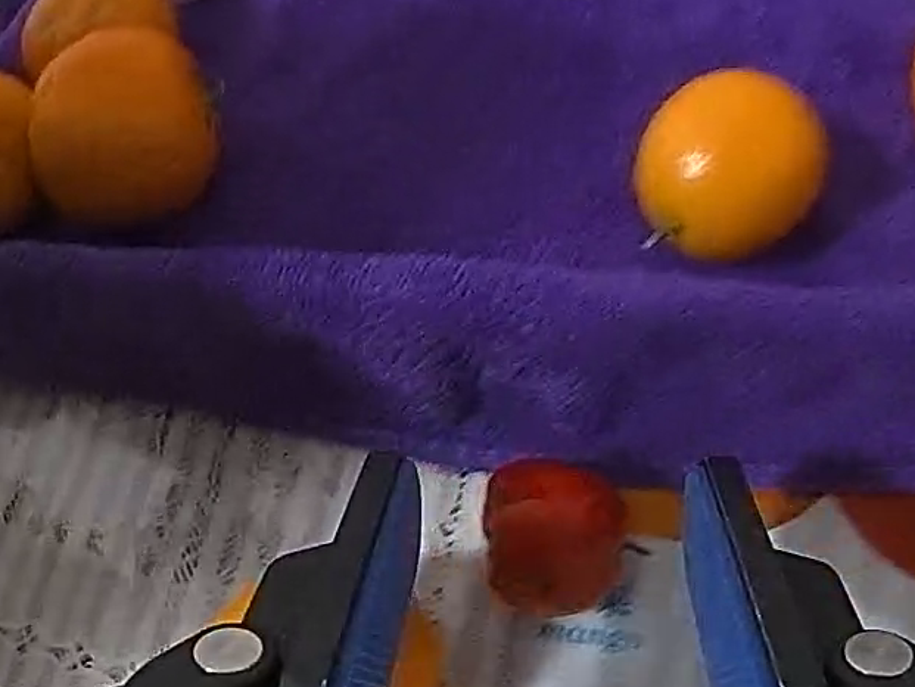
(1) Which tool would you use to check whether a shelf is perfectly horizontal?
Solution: A spirit level
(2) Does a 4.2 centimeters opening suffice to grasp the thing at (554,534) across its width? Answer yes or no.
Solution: Yes.
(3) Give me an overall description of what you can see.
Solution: A fuzzy purple cloth lies across the scene with several round orange fruits resting on it. In front of it is a pale, patterned surface with printed fruit shapes and lettering, and a small red, fruit-like object sits between the two jaws of my gripper.
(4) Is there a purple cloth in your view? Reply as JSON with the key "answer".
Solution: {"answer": "yes"}
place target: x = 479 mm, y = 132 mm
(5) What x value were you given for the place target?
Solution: 479 mm
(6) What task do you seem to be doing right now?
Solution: I seem to be picking up or placing a piece of fruit with my gripper.
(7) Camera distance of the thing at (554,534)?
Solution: 12.5 centimeters.
